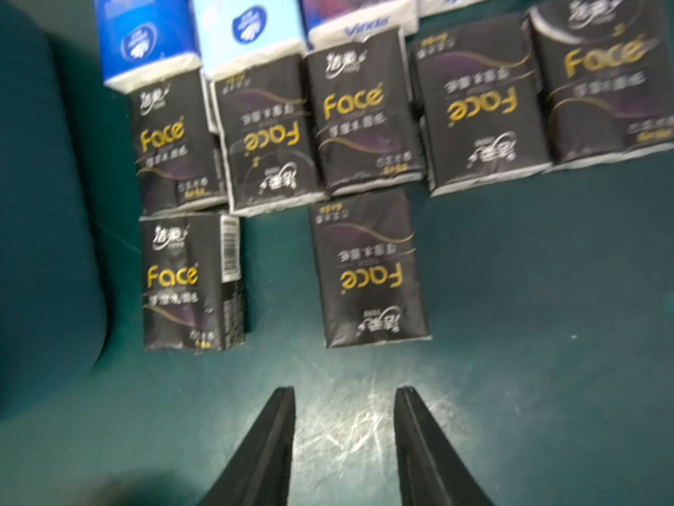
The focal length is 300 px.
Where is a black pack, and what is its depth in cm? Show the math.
Pixel: (373, 310)
Edges: (319, 276), (416, 263)
Size in the image = √((416 - 319)² + (276 - 263)²) = 98 px
Real size ≈ 4.4 cm
Depth = focal length × real size / size in the image = 300 × 4.4 / 98 = 13.5 cm
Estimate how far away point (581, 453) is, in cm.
13.6
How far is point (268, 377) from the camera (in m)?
0.161
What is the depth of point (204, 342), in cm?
14.4
